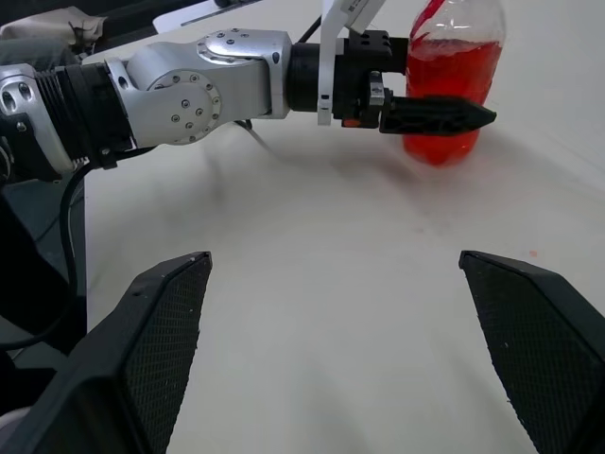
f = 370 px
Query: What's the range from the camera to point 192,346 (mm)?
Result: around 86 mm
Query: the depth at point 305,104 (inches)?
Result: around 10.7 in
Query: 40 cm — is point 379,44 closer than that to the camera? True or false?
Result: true
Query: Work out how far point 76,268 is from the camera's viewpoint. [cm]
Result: around 30.2 cm
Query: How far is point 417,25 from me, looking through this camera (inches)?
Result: around 9.9 in
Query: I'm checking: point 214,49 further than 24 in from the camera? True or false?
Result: false
